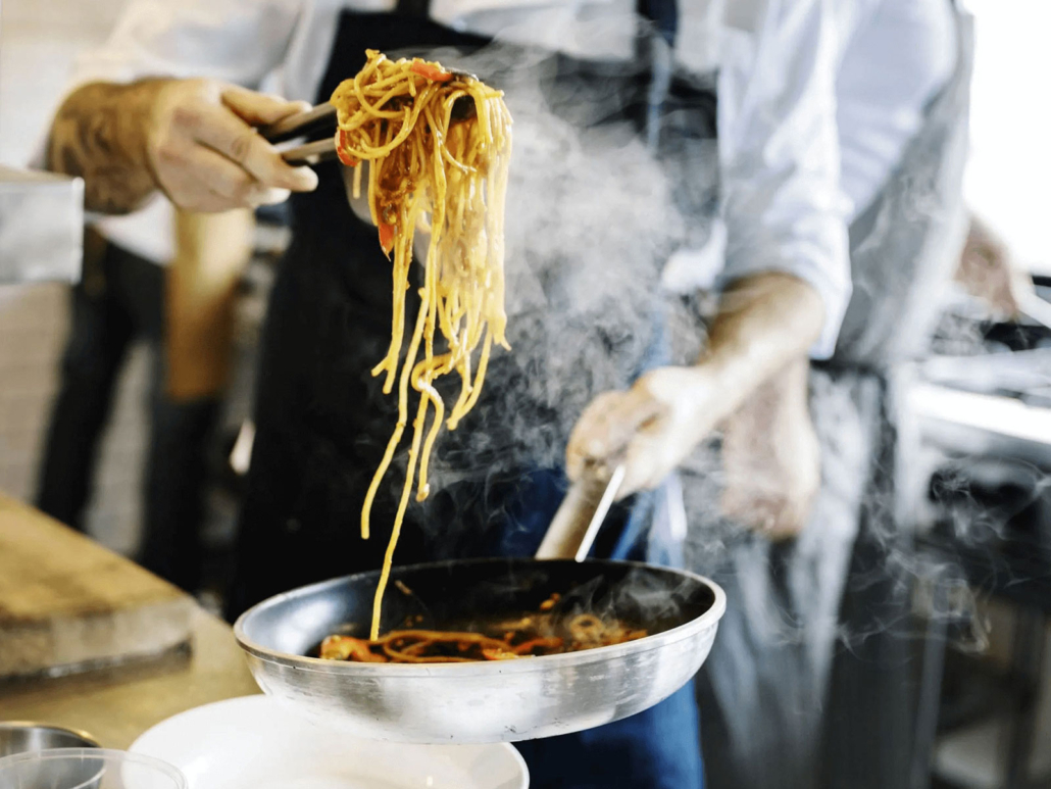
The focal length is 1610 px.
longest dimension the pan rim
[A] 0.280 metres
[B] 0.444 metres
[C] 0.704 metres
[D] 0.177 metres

A

